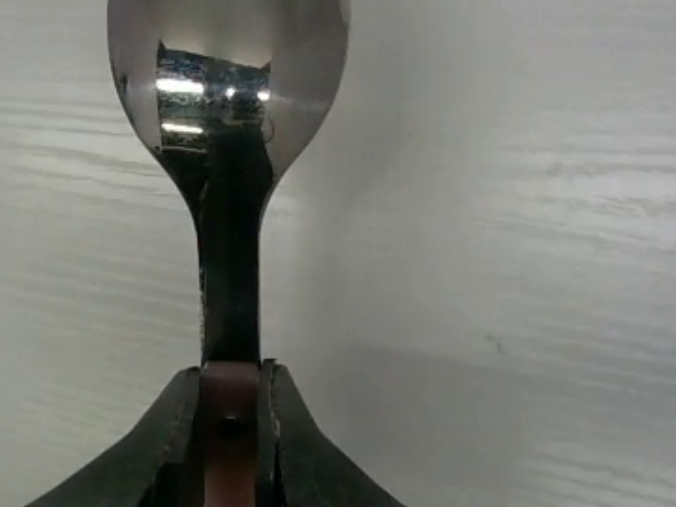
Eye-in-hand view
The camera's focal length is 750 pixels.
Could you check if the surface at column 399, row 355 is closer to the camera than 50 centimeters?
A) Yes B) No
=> A) Yes
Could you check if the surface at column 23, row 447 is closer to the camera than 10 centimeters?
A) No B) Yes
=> A) No
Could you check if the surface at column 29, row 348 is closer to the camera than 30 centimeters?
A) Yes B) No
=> A) Yes
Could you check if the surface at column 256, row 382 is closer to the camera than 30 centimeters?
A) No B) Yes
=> B) Yes
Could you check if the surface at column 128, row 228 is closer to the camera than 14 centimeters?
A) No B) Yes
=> A) No
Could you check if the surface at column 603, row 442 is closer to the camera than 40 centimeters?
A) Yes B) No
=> A) Yes
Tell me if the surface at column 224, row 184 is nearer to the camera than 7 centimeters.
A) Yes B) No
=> B) No
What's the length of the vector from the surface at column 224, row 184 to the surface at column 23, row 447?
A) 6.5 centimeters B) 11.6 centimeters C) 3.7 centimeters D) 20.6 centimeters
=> B) 11.6 centimeters
